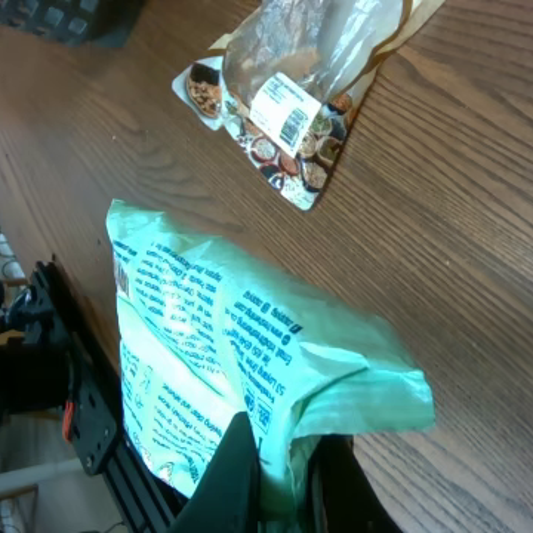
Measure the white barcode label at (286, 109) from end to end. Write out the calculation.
Physical size ~ 3.9 cm
Edge pixels: (266, 136), (303, 89)
Apparent size = sqrt((303 - 266)**2 + (136 - 89)**2) = 60 px
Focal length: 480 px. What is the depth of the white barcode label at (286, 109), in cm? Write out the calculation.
Depth = focal length * physical size / apparent size = 480 * 3.9 / 60 = 31.2 cm
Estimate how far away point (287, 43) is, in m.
0.321
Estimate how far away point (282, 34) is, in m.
0.324
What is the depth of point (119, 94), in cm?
50.9
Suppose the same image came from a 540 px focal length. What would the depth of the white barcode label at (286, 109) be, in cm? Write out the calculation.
Depth = focal length * physical size / apparent size = 540 * 3.9 / 60 = 35.1 cm
